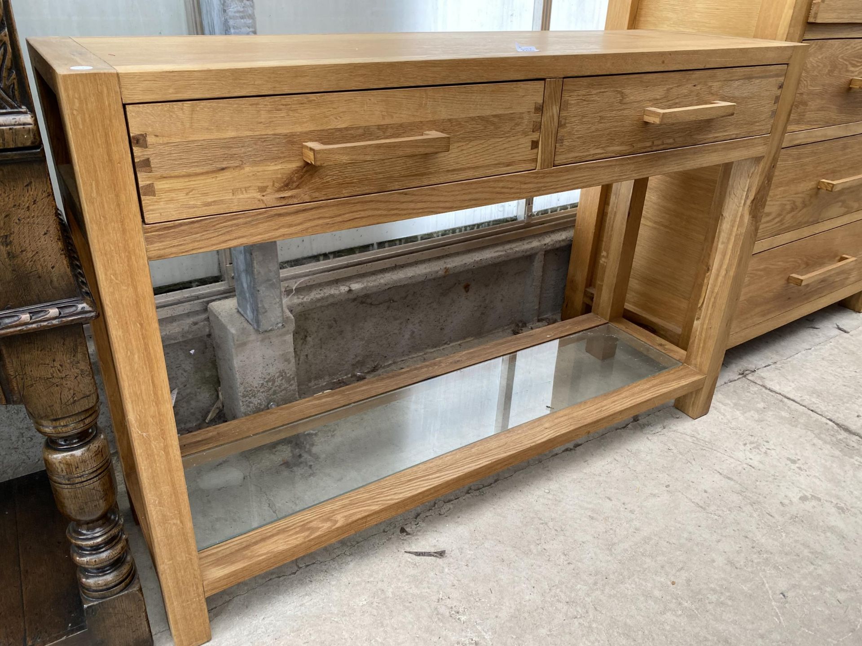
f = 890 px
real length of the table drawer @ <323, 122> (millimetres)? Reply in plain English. The real-world length of the table drawer @ <323, 122> comes to approximately 476 millimetres.
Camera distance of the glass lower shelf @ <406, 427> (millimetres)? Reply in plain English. Relative to the camera, the glass lower shelf @ <406, 427> sits at a depth of 1590 millimetres.
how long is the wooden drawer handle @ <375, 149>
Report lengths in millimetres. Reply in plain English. The real-world length of the wooden drawer handle @ <375, 149> comes to approximately 172 millimetres.
